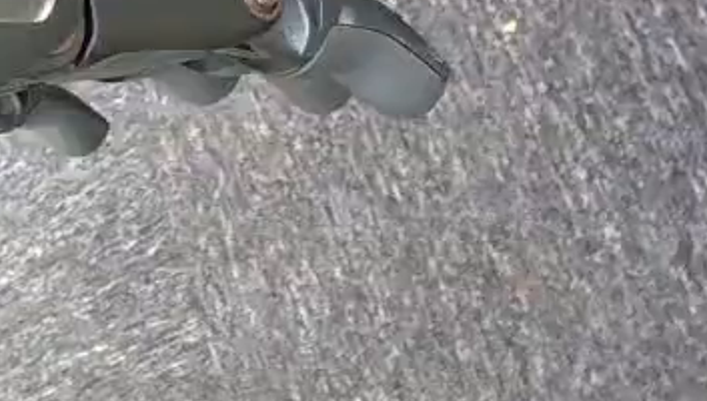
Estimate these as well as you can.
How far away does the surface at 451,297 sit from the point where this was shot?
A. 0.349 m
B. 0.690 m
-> B.
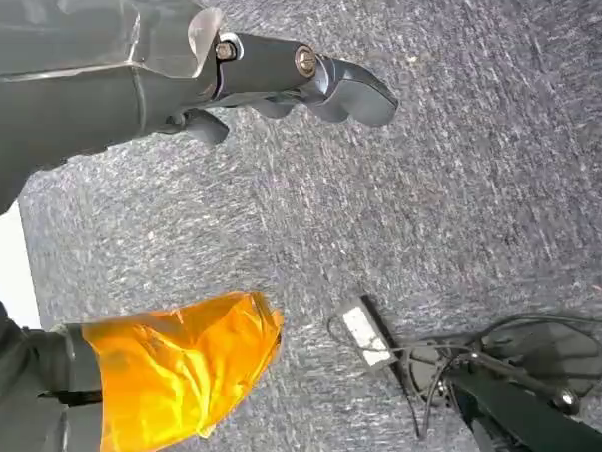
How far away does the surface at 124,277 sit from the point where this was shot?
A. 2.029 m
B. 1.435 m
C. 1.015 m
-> C.
